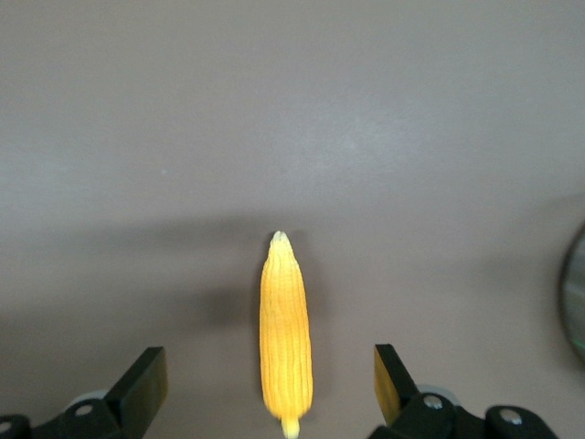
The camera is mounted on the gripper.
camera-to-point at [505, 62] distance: 33.6 cm
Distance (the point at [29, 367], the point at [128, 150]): 25.0 cm
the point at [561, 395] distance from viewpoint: 37.1 cm
